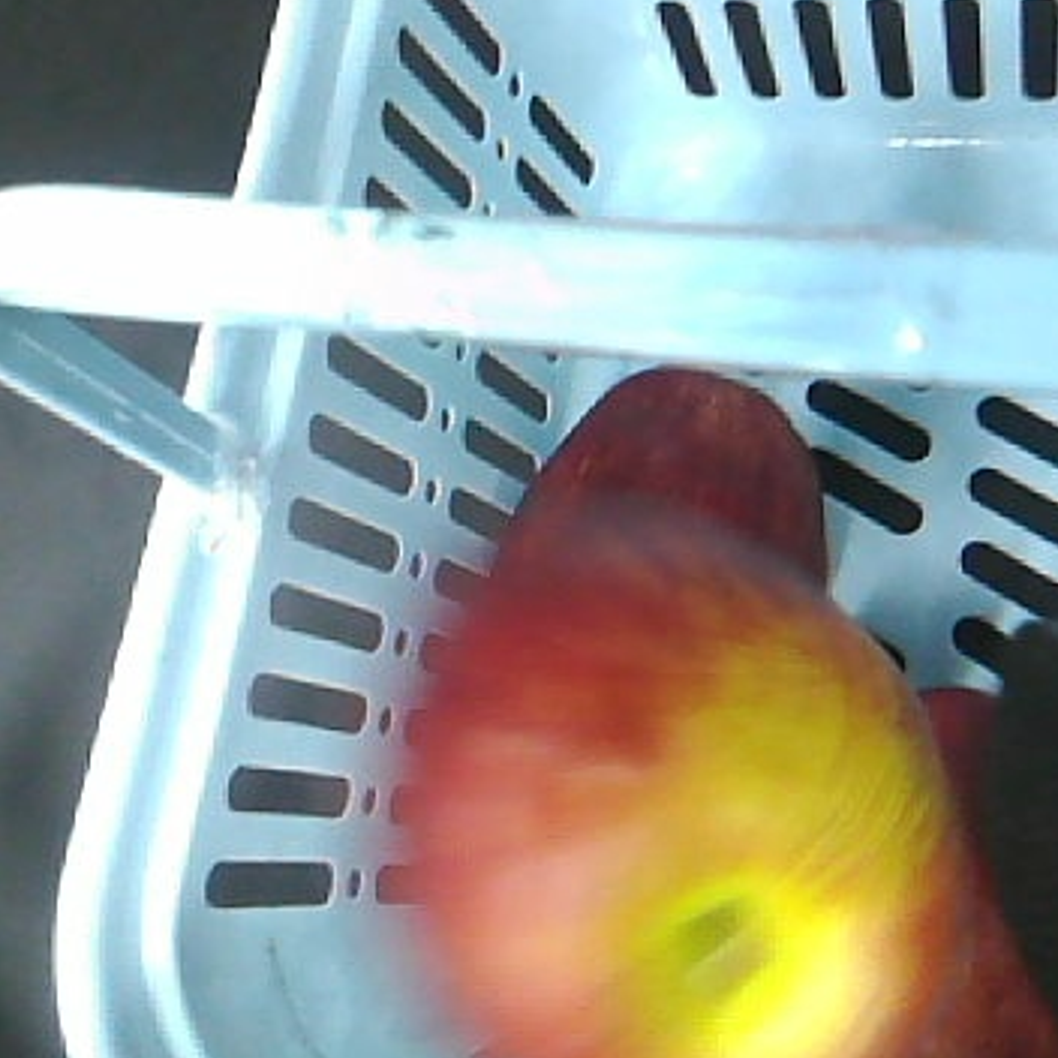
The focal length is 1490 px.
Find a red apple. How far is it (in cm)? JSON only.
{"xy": [698, 440], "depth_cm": 30.6}
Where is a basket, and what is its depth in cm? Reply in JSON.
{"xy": [927, 61], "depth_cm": 35.3}
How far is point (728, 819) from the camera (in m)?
0.192
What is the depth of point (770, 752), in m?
0.196
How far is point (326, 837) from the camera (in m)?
0.278
